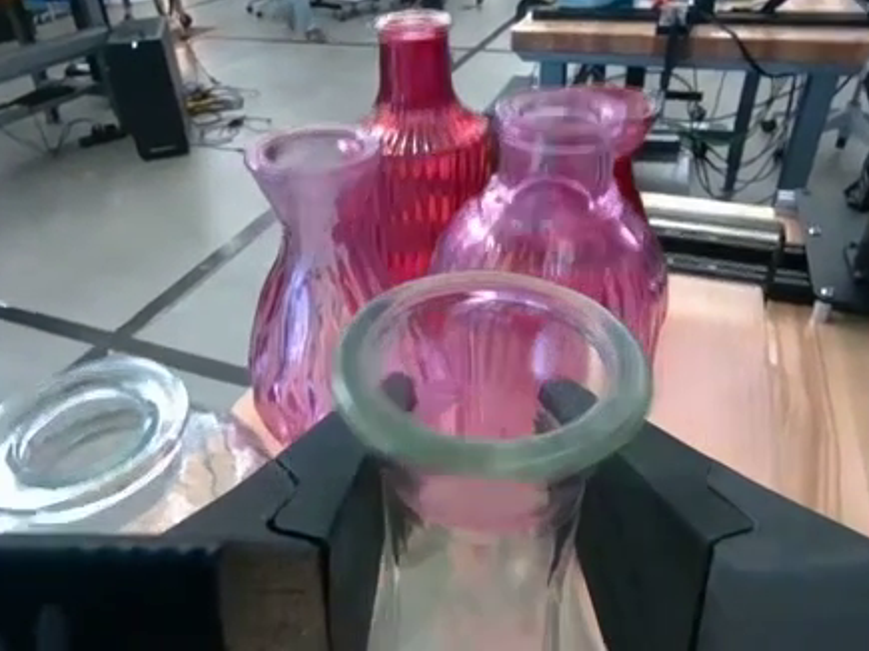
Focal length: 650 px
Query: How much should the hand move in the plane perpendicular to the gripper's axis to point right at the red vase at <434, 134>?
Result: 0.7 cm to the left and 3.0 cm up should do it.
